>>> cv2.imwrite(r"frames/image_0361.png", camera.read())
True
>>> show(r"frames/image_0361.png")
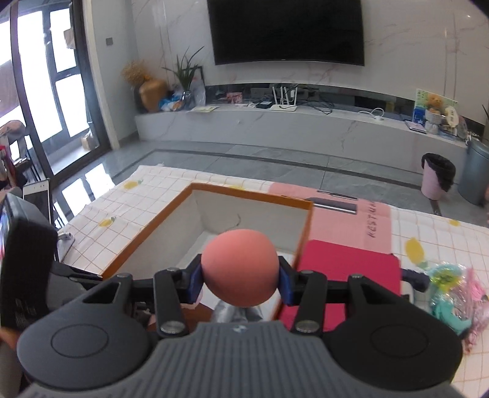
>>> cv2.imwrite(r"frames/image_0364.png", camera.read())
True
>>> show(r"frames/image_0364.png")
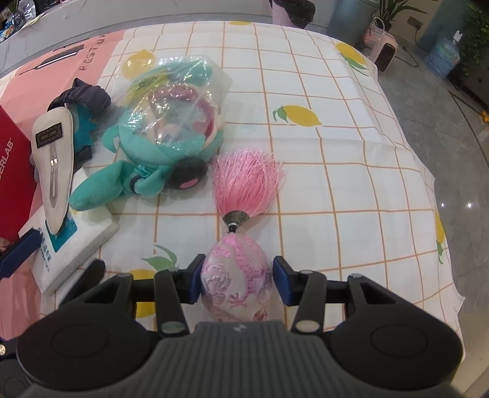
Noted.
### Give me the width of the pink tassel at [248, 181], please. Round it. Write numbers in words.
six centimetres

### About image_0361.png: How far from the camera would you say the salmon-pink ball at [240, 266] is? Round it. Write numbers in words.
eleven centimetres

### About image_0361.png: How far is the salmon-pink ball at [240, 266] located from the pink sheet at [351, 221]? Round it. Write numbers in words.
thirty-nine centimetres

